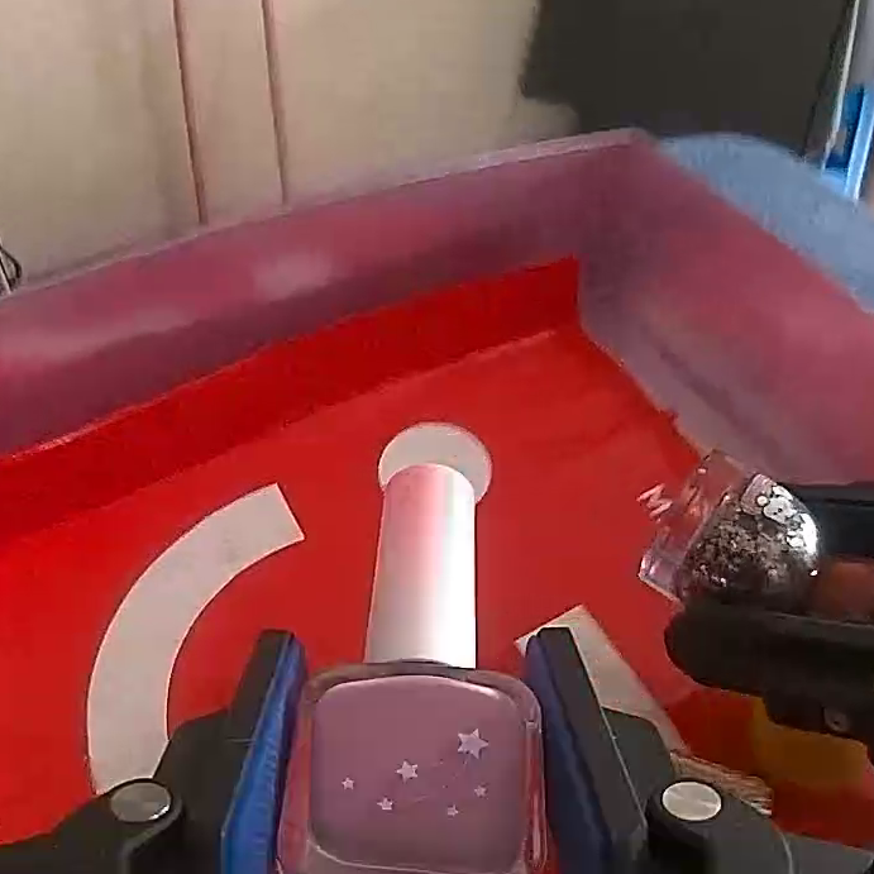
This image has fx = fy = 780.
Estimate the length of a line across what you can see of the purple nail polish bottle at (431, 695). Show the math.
True size ~ 3.1 cm
Endpoints: (307, 687), (537, 703)
Size in the image = sqrt((537 - 307)**2 + (703 - 687)**2) = 231 px
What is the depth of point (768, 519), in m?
0.13
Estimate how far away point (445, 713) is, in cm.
9.7
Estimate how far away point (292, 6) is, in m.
1.15
